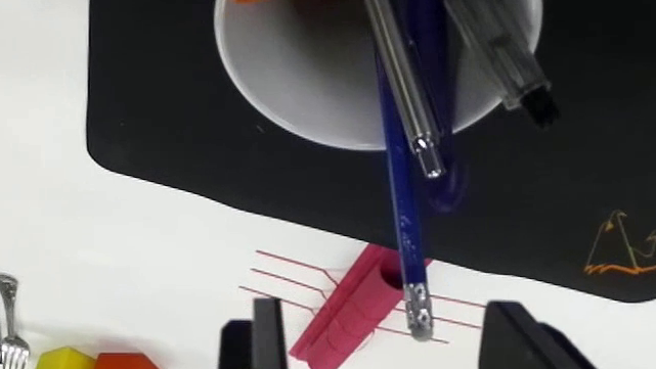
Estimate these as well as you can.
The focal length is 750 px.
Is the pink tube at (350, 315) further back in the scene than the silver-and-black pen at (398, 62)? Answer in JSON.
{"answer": true}
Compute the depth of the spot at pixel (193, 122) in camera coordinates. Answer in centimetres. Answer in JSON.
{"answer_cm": 40.4}
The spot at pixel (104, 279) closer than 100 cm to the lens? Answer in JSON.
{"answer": true}
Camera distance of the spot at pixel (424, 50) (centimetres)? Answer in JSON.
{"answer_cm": 23.7}
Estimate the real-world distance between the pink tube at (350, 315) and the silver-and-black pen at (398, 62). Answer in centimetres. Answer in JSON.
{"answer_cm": 31.8}
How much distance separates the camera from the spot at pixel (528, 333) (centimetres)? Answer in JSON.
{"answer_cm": 15.1}
